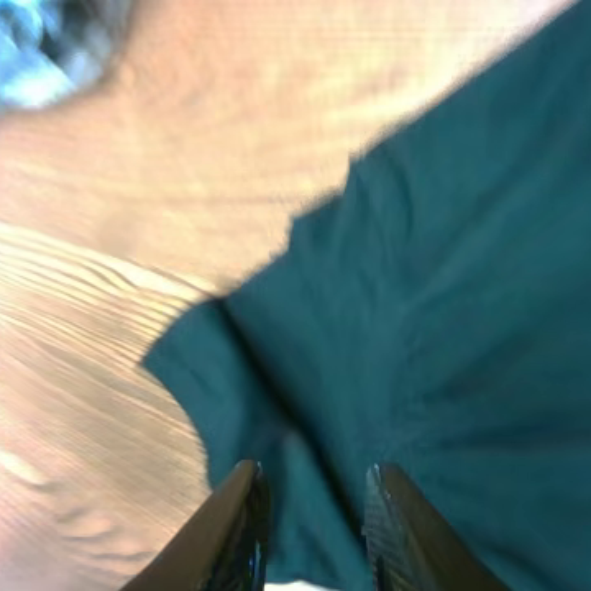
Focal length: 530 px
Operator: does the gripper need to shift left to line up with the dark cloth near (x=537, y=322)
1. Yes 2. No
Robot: 2
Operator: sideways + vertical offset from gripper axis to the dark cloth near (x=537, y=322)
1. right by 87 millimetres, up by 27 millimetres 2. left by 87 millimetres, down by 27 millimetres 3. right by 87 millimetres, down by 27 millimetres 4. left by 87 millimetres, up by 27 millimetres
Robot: 3
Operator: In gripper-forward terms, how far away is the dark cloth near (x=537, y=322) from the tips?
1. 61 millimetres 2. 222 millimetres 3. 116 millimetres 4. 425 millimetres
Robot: 3
